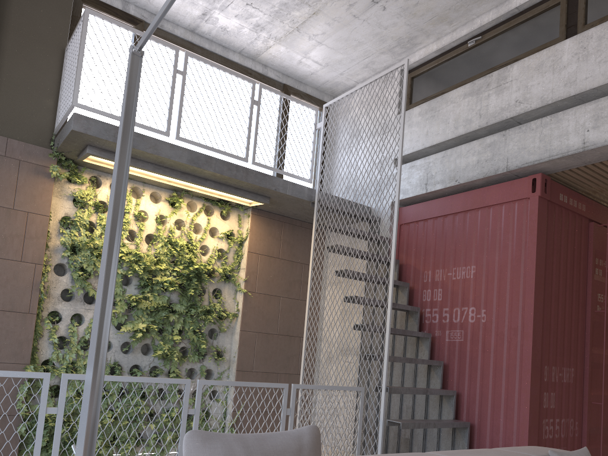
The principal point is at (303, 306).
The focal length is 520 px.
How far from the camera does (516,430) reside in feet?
16.1

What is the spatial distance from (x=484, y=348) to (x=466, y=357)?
23 centimetres

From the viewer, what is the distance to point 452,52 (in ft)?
19.9

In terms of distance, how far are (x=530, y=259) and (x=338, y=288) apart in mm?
2752

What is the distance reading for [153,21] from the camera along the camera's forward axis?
8.22ft

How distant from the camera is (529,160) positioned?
5.01 meters

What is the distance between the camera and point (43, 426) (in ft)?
11.0

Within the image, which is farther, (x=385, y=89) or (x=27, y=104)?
(x=385, y=89)

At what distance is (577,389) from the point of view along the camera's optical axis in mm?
5380

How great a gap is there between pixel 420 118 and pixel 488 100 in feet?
3.14

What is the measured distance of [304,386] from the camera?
4572 millimetres

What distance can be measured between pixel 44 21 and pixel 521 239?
5319 mm

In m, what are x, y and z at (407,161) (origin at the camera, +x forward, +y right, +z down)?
(6.59, 1.30, -1.84)

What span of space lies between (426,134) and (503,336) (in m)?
2.59

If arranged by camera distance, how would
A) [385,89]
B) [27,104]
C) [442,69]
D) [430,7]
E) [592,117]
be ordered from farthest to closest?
[385,89], [442,69], [430,7], [27,104], [592,117]

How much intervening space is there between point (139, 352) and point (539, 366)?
13.9 ft

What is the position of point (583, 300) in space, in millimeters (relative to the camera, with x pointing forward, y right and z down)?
(5496, 2949, -67)

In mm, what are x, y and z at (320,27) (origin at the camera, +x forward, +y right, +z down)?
(6145, 200, -3298)

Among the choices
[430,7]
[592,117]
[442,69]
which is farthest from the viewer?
[442,69]

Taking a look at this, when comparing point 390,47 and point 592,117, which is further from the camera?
point 390,47

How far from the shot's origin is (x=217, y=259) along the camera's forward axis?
6.56m

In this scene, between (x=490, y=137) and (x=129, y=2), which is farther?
(x=129, y=2)

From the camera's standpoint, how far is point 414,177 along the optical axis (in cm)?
622
